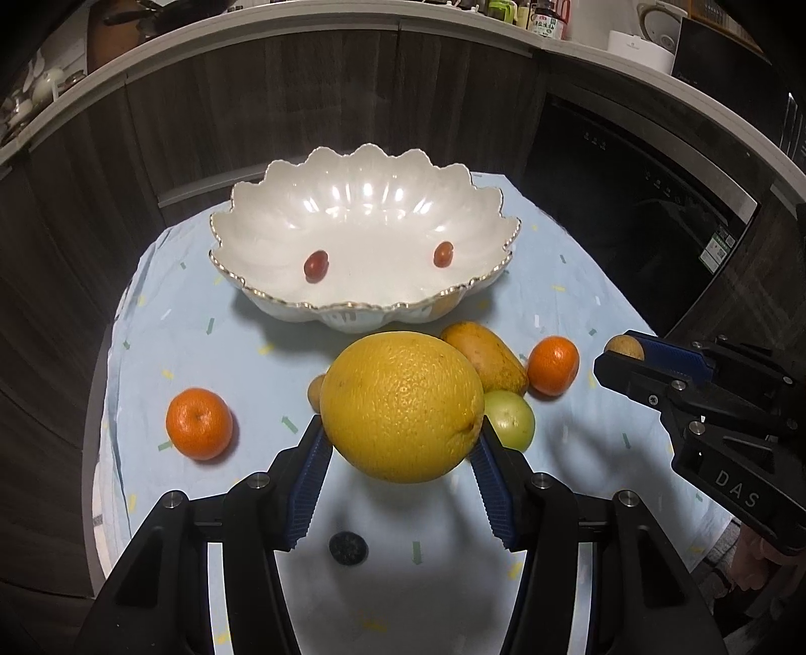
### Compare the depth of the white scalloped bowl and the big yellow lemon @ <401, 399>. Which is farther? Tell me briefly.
The more distant is the white scalloped bowl.

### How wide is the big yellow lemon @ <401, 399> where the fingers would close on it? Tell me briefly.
Probably around 50 millimeters.

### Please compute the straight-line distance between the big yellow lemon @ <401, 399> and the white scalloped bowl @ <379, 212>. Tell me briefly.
314 millimeters or so.

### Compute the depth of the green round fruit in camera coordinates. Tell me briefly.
About 167 millimeters from the camera.

